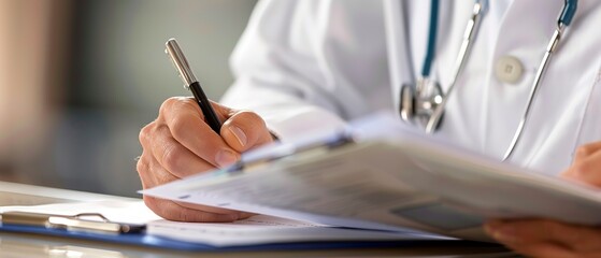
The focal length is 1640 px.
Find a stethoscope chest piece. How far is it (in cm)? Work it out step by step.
Location: (420, 101)
Opposite edges: (406, 120), (434, 81)
Size in the image = sqrt((434 - 406)^2 + (120 - 81)^2) = 48 px
Actual size: about 4.6 cm
Depth = focal length * actual size / size in the image = 1640 * 4.6 / 48 = 157.2 cm
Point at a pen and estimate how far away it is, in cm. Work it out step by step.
Location: (192, 84)
Opposite edges: (168, 40), (218, 133)
Size in the image = sqrt((218 - 168)^2 + (133 - 40)^2) = 106 px
Actual size: about 8.0 cm
Depth = focal length * actual size / size in the image = 1640 * 8.0 / 106 = 123.8 cm
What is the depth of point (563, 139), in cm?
138.9
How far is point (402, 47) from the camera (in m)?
1.627
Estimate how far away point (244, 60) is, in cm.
170.1
